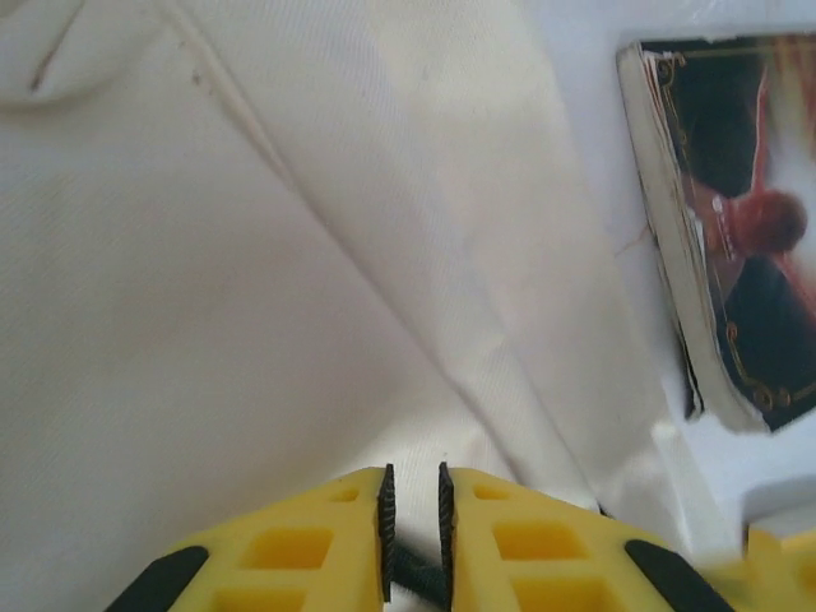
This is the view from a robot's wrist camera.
I can touch the book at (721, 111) with my fingertips by moving 11.5 cm to the right, 5.3 cm up and 13.4 cm forward.
